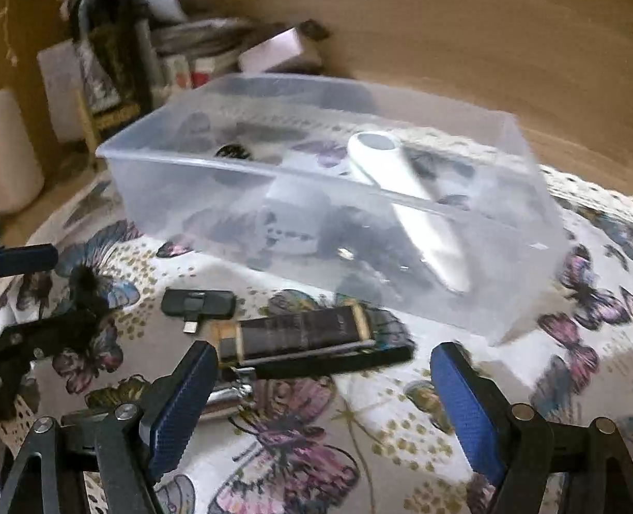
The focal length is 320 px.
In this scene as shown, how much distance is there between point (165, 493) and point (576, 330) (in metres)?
0.245

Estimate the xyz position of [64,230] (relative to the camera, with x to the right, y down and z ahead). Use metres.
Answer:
(-0.221, -0.025, 0.216)

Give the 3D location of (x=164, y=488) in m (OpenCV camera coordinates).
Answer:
(-0.067, 0.100, 0.100)

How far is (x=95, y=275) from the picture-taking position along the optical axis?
18.6 centimetres

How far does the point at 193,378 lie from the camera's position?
8.7cm

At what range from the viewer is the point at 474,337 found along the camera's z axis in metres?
0.153

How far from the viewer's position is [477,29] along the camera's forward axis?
0.248 meters

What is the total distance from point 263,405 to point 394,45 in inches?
14.59

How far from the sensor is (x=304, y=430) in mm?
125

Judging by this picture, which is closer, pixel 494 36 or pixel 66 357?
pixel 66 357

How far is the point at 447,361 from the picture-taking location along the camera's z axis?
3.73 inches

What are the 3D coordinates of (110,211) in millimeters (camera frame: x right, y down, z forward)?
(-177, -41, 232)

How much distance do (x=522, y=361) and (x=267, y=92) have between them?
291mm

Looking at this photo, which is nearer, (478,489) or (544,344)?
(478,489)

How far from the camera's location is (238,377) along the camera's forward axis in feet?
0.445

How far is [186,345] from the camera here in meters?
0.153

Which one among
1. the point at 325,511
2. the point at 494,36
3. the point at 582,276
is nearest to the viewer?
the point at 325,511

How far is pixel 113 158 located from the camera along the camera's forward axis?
0.158 metres

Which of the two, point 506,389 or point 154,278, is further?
point 154,278

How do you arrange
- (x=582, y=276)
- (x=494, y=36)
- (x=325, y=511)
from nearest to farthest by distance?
(x=325, y=511) < (x=582, y=276) < (x=494, y=36)

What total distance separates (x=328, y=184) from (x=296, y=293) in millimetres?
72

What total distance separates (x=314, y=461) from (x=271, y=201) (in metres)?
0.115

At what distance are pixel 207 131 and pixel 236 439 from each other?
260 mm
